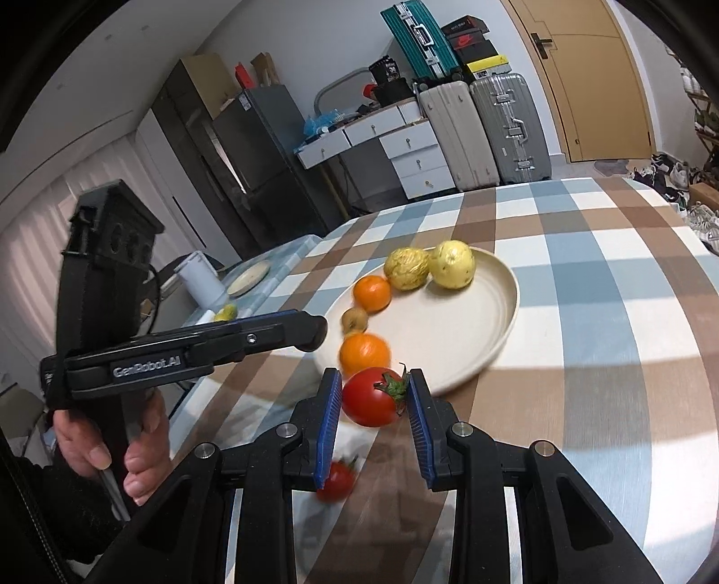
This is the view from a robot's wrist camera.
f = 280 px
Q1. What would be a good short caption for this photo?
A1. Gripper holding a tomato over a checked tablecloth

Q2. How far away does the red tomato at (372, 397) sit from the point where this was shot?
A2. 113 mm.

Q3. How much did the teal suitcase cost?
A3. Can't tell from the photo

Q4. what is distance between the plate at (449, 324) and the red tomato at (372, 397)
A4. 153 mm.

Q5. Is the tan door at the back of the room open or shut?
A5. Shut

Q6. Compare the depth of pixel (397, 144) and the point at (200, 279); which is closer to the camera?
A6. The point at (200, 279).

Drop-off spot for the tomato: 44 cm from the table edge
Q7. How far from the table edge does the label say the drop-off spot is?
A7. The label says it is 44 cm from the table edge.

